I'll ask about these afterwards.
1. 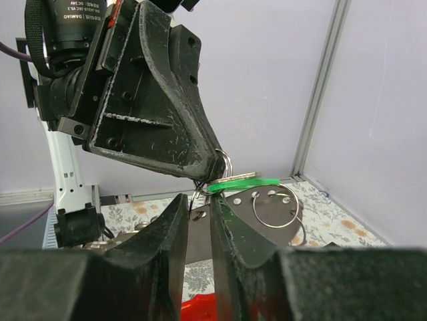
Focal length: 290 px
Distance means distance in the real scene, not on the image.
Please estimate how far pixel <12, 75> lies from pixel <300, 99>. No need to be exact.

~0.84 metres.

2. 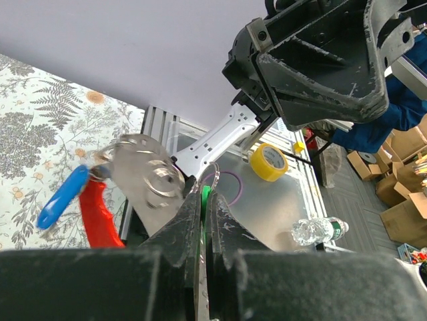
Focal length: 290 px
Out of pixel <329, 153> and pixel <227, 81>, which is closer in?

Pixel <227, 81>.

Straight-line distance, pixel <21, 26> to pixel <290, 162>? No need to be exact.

~0.80 metres.

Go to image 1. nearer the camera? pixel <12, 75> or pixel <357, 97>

Pixel <12, 75>.

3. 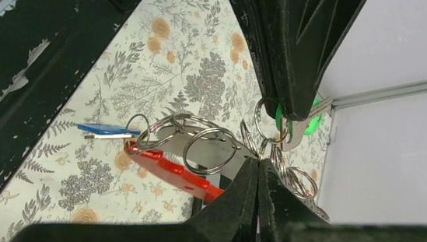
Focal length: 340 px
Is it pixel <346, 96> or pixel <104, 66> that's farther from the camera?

Pixel <346, 96>.

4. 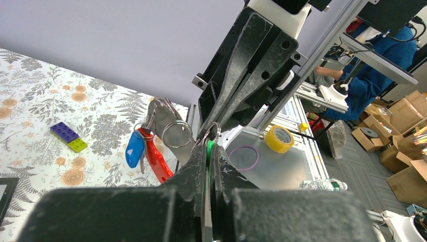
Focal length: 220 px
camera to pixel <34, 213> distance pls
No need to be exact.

~0.03 metres.

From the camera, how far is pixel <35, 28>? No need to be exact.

~0.66 metres.

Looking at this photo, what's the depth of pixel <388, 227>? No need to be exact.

~0.75 metres.

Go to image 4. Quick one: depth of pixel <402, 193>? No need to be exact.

~2.36 metres.

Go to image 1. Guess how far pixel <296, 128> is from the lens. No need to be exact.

~1.04 metres.

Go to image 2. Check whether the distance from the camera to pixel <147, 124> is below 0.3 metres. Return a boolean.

False

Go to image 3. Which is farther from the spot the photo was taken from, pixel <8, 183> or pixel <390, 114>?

Pixel <390, 114>.

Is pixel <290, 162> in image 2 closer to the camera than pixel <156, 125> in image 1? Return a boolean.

False

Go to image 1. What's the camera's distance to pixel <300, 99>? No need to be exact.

~1.00 metres.

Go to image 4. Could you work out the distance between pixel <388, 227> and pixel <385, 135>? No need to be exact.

~2.73 metres.

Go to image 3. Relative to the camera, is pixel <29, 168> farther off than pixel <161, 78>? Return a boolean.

False

